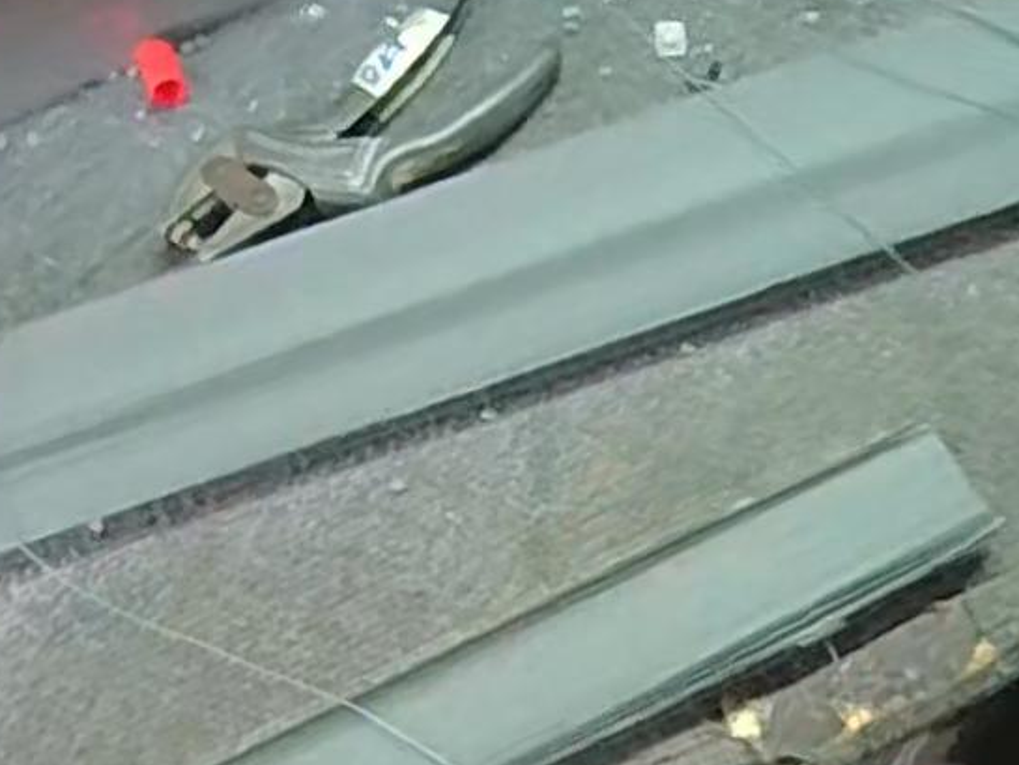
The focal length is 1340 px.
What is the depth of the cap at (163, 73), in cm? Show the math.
Endpoints: (149, 36), (169, 109)
Actual span ≈ 3.3 cm
Span in the image = √((169 − 149)² + (109 − 36)²) = 76 px
Depth = focal length × actual span / span in the image = 1340 × 3.3 / 76 = 58.2 cm
